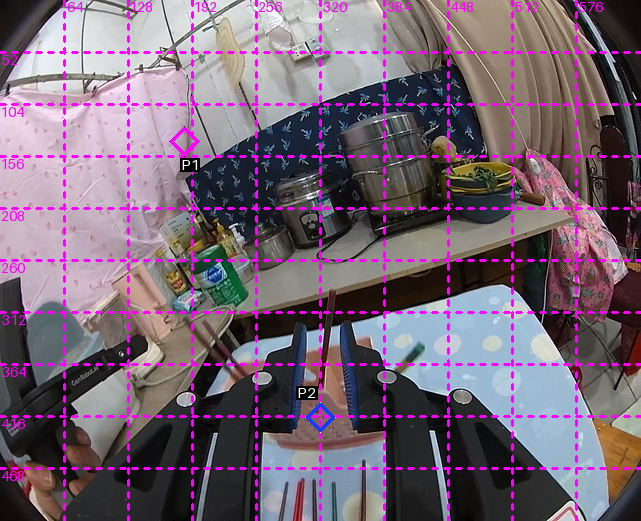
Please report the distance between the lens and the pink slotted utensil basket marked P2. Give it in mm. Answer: The pink slotted utensil basket marked P2 sits about 247 millimeters away.
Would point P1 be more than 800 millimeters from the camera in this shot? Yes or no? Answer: Yes.
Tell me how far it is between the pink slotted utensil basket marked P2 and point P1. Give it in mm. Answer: Roughly 1355 millimeters.
